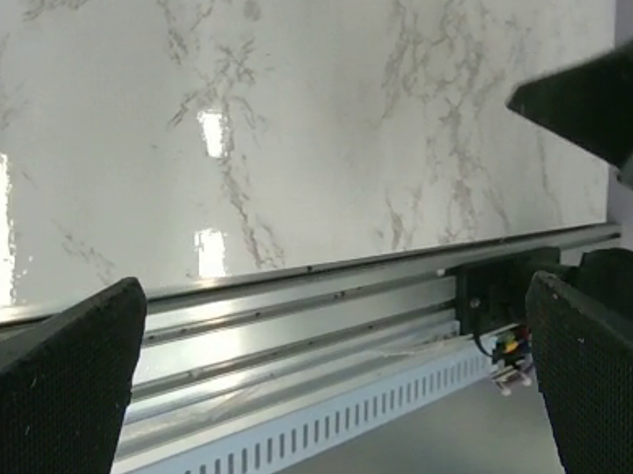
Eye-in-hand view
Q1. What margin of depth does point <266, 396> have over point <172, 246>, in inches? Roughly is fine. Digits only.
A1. 2

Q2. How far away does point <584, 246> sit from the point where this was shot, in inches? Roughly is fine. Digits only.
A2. 31

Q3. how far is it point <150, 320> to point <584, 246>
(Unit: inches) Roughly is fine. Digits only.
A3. 23

